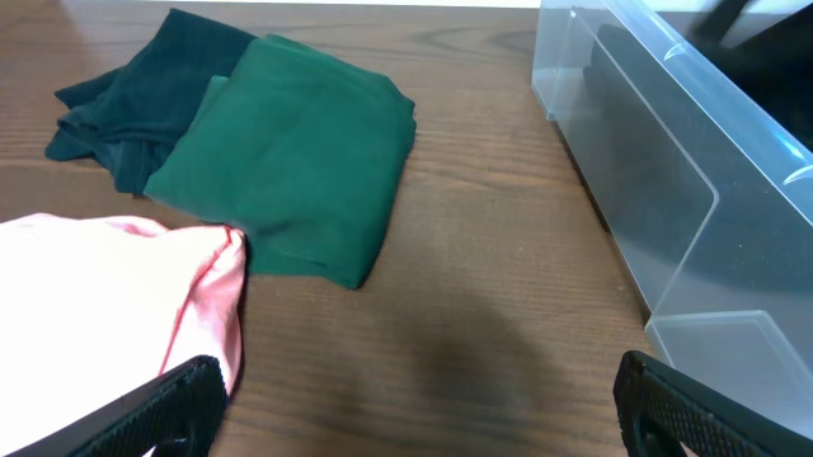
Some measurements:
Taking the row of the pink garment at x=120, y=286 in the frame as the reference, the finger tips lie below it.
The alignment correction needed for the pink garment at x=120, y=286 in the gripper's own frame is 142 mm left and 41 mm down.
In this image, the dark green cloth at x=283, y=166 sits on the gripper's left.
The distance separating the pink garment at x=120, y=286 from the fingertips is 177 mm.
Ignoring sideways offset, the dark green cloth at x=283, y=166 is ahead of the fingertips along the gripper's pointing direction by 159 mm.
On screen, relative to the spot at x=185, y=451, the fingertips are higher.
